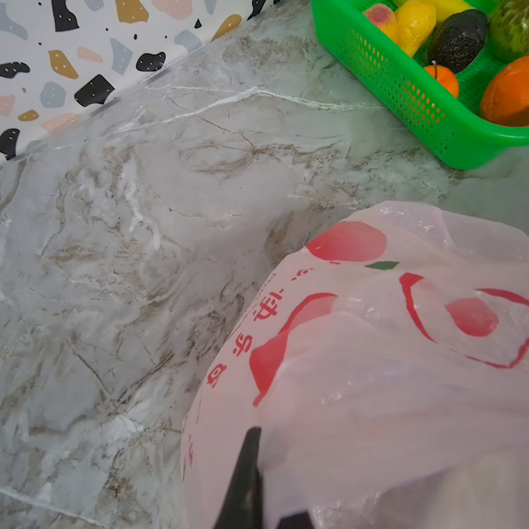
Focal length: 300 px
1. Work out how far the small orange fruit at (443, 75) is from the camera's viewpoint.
0.335m
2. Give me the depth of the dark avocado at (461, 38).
0.339m
